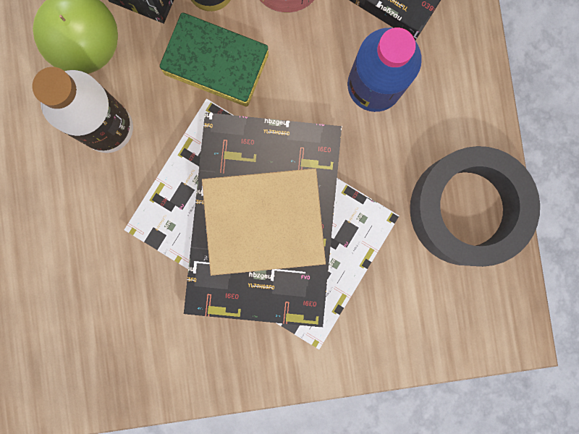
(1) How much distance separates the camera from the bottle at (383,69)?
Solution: 57.1 cm
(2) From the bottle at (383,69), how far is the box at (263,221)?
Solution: 17.0 cm
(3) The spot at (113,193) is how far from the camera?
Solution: 66.8 cm
